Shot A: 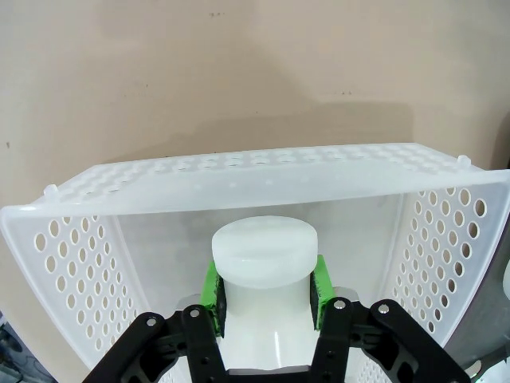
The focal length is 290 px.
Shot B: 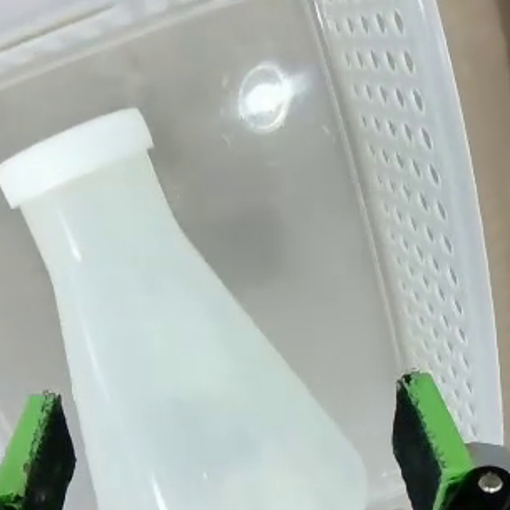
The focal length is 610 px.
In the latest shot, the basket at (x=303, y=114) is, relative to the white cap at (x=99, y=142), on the right.
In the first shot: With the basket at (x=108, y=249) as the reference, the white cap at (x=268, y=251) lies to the right in the picture.
